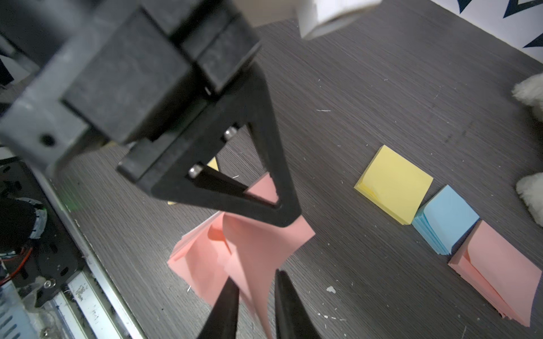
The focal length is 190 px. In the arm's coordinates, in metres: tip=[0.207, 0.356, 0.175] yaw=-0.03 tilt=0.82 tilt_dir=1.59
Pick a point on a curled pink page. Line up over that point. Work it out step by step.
Curled pink page: at (213, 260)
Going straight down, the gripper lands at: (262, 279)
Offset right in the picture ≈ -0.028 m
Offset up in the picture ≈ 0.007 m
Picture right, in the arm's axes = (cos(yaw), sin(yaw)) = (cos(-0.03), sin(-0.03)) = (1.000, -0.030)
Picture up, in the arm's axes = (-sin(yaw), cos(yaw)) = (0.030, 1.000)
Move = offset right * picture right + offset up * picture up = -0.028 * (1.000, -0.030) + 0.007 * (0.030, 1.000) = (-0.028, 0.008) m
Goal = tip + move = (0.207, 0.356) + (-0.028, 0.008) = (0.179, 0.364) m
Distance to move = sqrt((-0.028)^2 + 0.008^2) = 0.029 m
Lined up before moving (within 0.02 m)? 0.029 >= 0.02, so no
